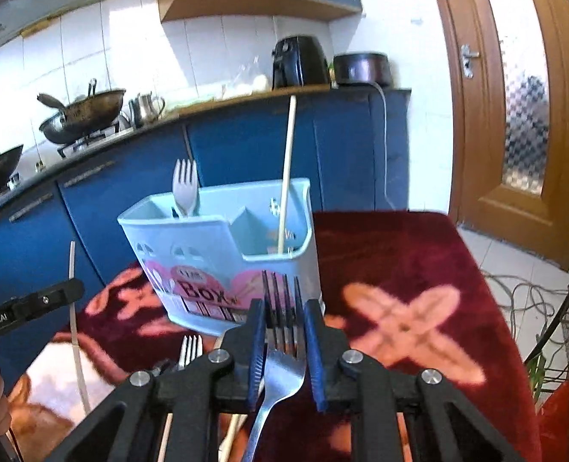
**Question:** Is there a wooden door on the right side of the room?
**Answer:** Yes, there is.

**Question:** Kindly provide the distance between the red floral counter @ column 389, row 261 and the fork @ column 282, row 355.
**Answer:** Approximately 25.1 cm.

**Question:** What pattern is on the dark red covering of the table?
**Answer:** It has large, orange, flower-like shapes with petals spreading out in an X.

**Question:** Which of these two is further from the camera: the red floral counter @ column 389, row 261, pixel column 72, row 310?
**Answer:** The red floral counter @ column 389, row 261.

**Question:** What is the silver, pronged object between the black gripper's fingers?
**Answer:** A fork

